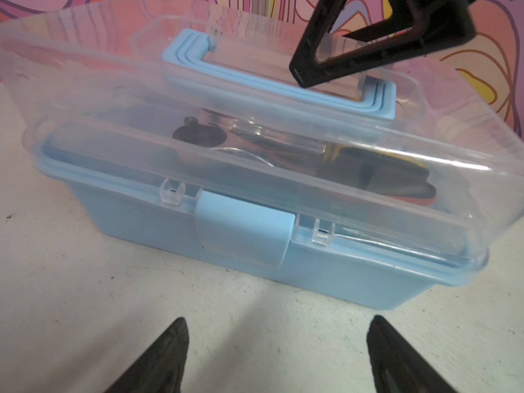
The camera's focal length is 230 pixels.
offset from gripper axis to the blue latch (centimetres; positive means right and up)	-1.5, +2.5
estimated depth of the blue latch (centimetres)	11.2
